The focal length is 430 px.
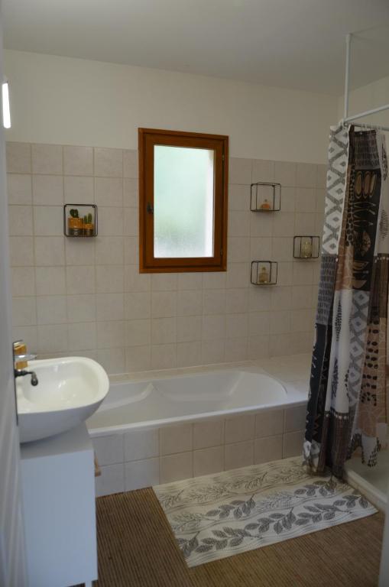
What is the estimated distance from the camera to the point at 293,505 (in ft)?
7.45

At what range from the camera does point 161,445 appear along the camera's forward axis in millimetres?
2416

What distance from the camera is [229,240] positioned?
10.9 feet

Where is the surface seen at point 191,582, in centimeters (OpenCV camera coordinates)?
(-1, 119, 177)

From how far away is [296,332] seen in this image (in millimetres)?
3652

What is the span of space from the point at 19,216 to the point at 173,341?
1.37m

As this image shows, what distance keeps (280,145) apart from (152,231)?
1244 millimetres

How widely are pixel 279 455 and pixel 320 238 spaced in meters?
1.83

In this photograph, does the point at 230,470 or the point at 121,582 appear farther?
the point at 230,470

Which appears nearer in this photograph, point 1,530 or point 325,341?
point 1,530

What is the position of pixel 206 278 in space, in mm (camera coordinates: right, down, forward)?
(93, -114, 3299)

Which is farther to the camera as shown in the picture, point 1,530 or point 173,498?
point 173,498

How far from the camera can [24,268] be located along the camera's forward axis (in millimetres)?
2818

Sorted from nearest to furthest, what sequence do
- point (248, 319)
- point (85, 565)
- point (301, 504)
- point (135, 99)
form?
point (85, 565)
point (301, 504)
point (135, 99)
point (248, 319)

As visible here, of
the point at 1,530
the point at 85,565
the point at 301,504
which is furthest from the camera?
the point at 301,504

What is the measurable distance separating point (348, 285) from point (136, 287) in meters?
1.49

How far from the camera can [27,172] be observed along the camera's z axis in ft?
9.04

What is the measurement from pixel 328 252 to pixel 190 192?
1270 mm

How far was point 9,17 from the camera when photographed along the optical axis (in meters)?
2.24

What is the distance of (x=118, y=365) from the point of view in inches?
123

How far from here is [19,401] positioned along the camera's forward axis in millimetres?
1715

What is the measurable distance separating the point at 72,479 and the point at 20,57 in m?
2.47

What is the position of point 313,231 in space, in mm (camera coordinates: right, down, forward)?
(997, -515, 3613)
